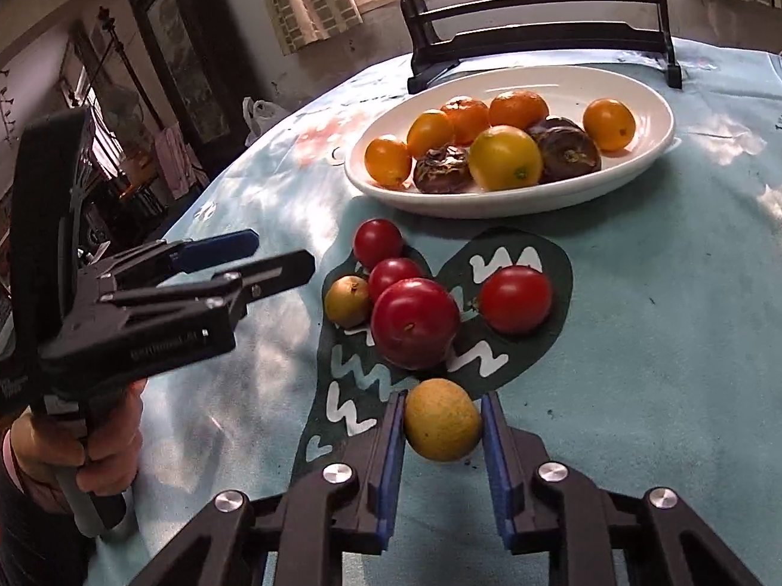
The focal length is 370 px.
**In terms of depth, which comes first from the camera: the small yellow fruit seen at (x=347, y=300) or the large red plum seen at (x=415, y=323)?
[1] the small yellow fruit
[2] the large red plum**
2

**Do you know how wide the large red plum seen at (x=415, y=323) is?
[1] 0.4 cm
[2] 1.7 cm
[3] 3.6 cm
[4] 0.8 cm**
3

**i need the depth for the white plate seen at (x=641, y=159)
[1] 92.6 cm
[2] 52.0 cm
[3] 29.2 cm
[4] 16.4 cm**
4

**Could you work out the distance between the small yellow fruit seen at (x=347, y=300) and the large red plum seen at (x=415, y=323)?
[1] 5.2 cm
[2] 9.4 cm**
1

